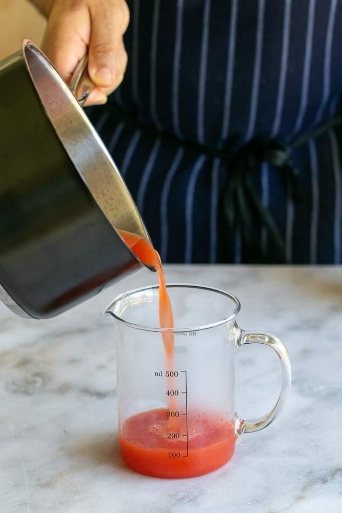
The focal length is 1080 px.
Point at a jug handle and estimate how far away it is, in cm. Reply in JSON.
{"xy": [285, 381], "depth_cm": 78.9}
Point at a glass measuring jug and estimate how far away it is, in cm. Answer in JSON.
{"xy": [182, 380], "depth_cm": 78.8}
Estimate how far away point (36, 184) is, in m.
0.717
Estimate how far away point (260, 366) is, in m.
0.960
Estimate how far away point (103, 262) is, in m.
0.735
